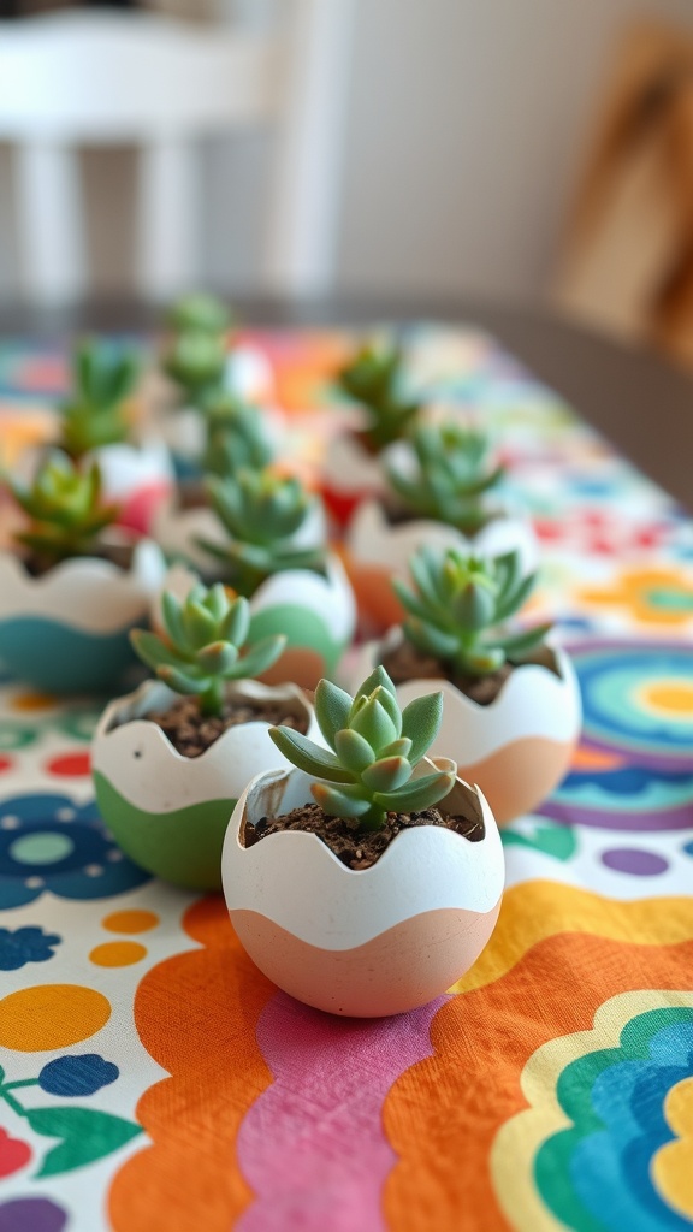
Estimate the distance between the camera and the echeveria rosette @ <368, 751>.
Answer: 344 millimeters
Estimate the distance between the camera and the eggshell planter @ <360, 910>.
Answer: 342 millimeters
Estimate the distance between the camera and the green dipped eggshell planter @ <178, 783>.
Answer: 387 millimeters
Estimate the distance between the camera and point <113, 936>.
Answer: 386 millimeters
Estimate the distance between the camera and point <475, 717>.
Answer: 404 millimeters
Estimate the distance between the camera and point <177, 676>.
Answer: 392 millimeters
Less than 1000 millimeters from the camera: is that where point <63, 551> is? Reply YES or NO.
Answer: YES
